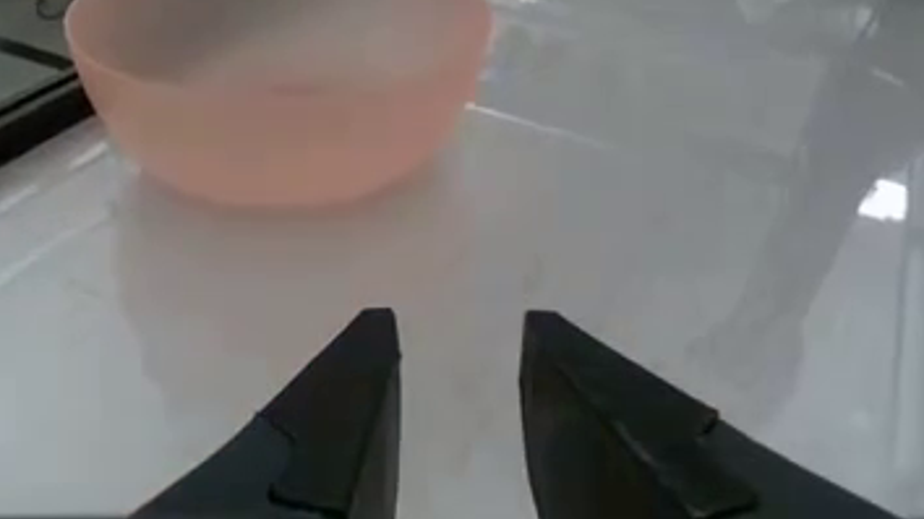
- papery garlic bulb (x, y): Can't see any papery garlic bulb.
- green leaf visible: False.
